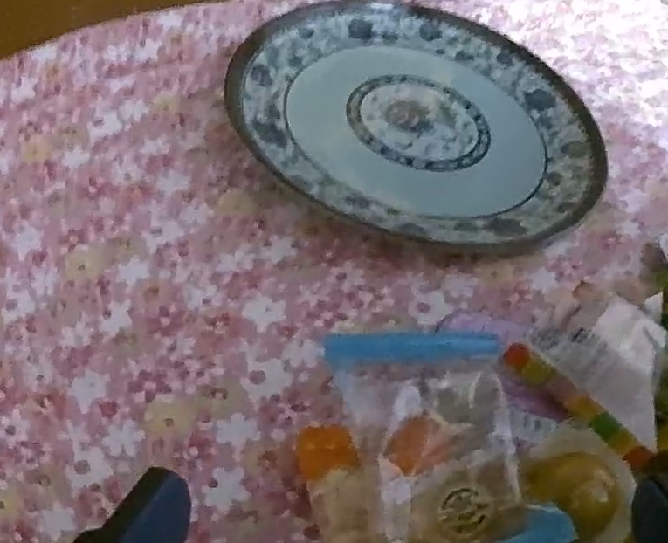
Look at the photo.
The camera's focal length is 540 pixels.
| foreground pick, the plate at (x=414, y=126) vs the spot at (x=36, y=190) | the spot at (x=36, y=190) |
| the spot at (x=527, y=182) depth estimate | 225 mm |
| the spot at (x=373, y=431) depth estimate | 131 mm |
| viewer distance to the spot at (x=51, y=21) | 208 mm |
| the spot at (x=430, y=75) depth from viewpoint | 262 mm |
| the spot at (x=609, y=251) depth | 204 mm |
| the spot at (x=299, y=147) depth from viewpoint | 216 mm |
